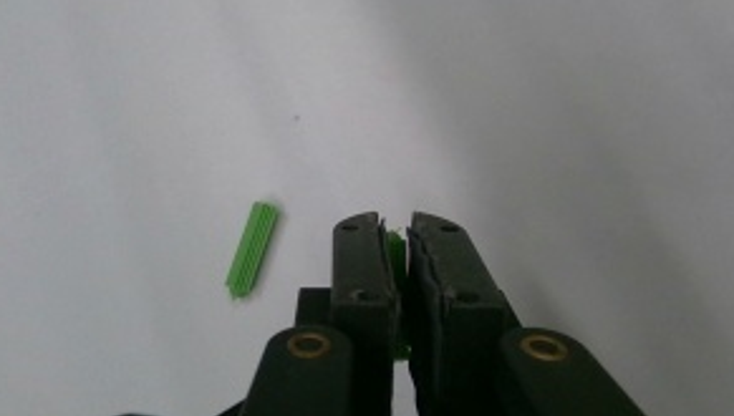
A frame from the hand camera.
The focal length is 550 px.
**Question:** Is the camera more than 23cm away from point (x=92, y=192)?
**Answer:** Nope

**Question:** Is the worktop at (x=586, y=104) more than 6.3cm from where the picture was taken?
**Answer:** Yep

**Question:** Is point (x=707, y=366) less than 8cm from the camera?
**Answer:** Nope

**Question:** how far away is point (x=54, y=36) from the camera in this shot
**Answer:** 17.0cm

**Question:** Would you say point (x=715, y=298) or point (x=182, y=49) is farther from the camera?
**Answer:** Point (x=182, y=49)

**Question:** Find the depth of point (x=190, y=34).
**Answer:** 16.6cm

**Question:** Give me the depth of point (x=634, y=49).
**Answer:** 15.3cm

